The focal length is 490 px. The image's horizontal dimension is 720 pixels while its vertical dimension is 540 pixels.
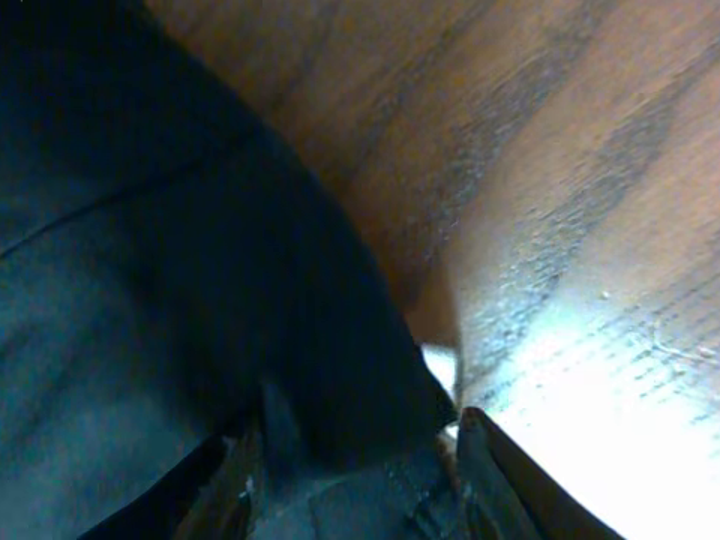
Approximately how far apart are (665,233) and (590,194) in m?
0.015

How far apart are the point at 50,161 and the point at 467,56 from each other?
76 millimetres

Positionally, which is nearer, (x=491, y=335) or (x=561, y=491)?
(x=561, y=491)

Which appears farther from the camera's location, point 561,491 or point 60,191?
point 60,191

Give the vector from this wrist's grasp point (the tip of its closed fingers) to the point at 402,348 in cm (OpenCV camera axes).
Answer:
(0.9, -1.9, 0.0)

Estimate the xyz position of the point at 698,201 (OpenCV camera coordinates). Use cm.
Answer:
(5.8, -1.2, 8.3)

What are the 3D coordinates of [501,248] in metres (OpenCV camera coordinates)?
(0.026, -0.004, 0.089)

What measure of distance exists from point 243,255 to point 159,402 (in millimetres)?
37

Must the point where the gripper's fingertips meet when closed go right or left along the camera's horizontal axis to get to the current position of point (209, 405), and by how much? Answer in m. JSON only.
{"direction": "left", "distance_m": 0.030}

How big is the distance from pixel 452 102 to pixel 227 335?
60mm

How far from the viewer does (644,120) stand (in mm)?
79

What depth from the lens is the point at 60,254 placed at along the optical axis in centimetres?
9.2

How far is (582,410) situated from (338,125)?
0.243 feet

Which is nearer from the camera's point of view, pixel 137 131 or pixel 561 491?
pixel 561 491

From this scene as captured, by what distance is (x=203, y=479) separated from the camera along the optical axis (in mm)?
70

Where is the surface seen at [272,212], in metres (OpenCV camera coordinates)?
(-0.016, -0.011, 0.089)

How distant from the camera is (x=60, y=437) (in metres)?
0.103

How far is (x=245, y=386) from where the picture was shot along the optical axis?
0.320 feet

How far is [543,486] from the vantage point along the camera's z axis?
0.218ft

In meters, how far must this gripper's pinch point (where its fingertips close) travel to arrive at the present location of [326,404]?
0.010

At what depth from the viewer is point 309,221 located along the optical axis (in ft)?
0.292

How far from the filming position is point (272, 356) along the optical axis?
9.6 centimetres

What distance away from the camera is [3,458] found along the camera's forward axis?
0.345 feet

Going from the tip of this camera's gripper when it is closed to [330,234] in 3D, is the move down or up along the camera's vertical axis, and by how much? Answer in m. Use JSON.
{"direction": "up", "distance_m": 0.041}

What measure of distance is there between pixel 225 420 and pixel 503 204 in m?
0.069
